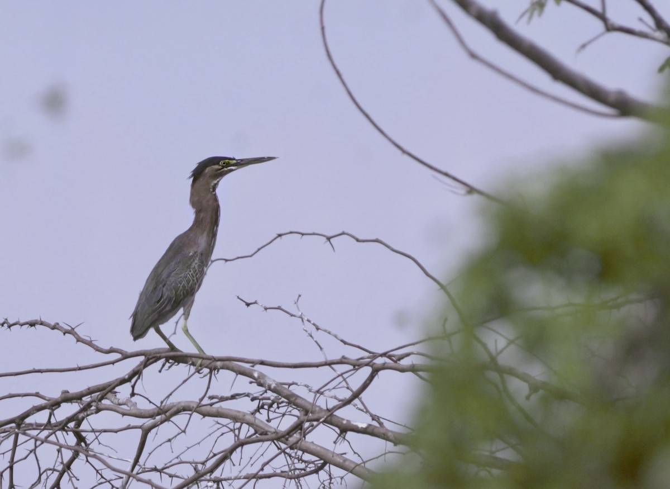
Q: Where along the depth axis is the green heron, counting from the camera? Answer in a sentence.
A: As far as I can tell, the green heron is 1.84 metres from the camera.
